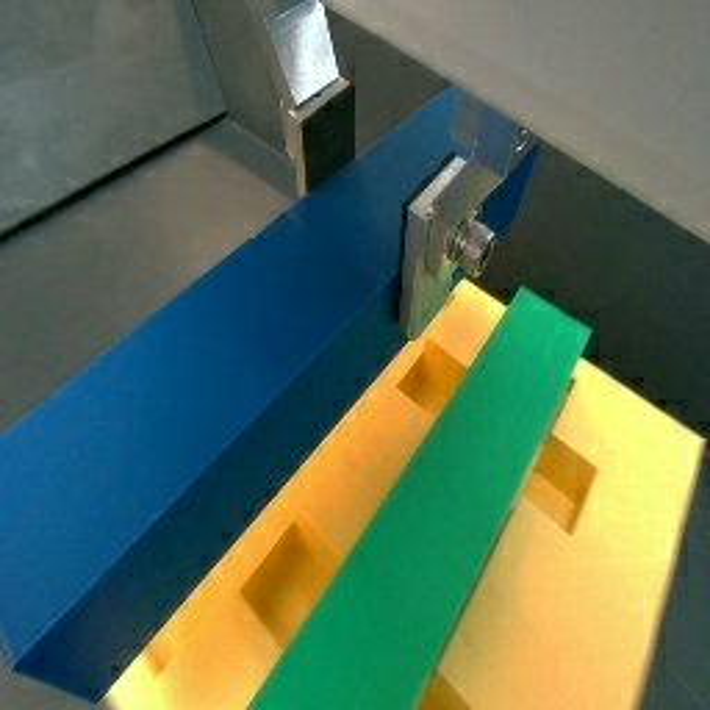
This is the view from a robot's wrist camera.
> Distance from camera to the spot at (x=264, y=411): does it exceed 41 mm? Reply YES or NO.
YES.
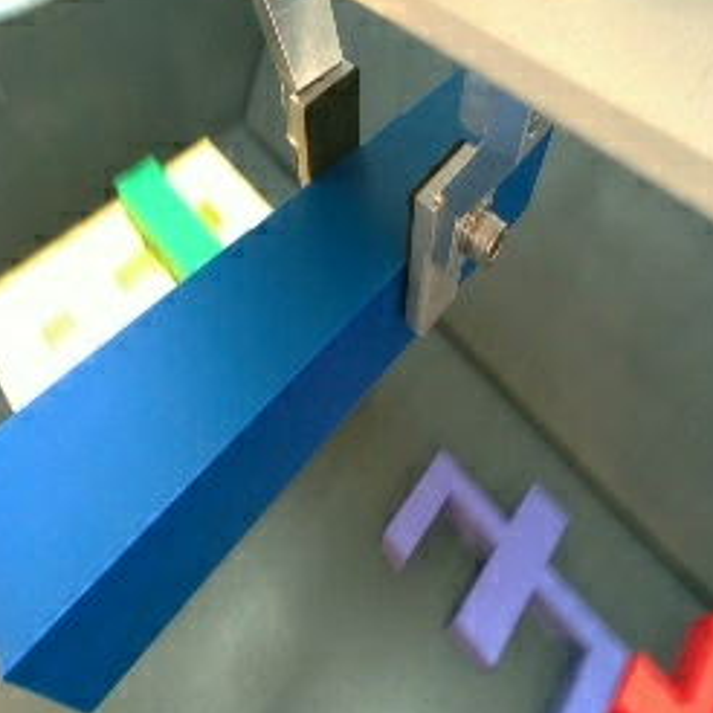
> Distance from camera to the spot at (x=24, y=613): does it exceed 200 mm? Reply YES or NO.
NO.
